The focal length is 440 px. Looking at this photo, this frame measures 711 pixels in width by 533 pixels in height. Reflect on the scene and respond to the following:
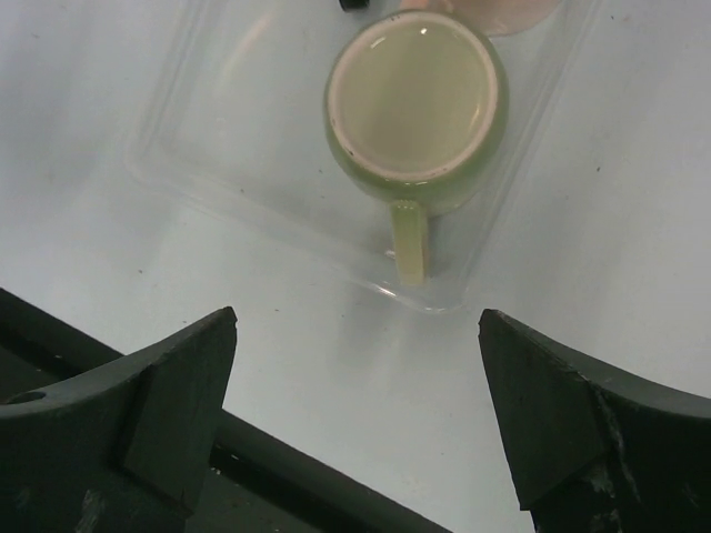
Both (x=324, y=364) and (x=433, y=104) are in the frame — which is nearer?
(x=433, y=104)

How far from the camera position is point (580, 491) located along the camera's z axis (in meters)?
0.083

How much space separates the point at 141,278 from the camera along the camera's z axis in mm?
313

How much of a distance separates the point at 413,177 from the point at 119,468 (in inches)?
5.82

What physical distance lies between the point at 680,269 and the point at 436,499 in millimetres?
201

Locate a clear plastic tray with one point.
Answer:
[444,298]

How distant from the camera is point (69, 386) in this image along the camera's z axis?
0.083 metres

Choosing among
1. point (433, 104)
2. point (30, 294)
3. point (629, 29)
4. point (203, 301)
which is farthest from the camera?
point (30, 294)

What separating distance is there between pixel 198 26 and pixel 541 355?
12.44 inches

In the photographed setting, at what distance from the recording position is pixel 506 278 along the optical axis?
0.263 m

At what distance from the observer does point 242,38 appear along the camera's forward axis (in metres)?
0.293

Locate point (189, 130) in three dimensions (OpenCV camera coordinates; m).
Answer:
(-0.120, -0.098, 0.303)

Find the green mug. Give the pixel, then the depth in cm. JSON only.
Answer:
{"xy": [414, 106], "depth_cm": 18.6}

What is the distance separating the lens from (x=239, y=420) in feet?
0.997

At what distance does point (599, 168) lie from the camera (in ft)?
0.823

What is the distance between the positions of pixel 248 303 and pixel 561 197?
0.210m

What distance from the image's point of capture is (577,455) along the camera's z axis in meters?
0.083

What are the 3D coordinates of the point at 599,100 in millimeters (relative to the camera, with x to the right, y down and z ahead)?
(139, -98, 250)

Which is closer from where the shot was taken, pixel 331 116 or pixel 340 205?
pixel 331 116
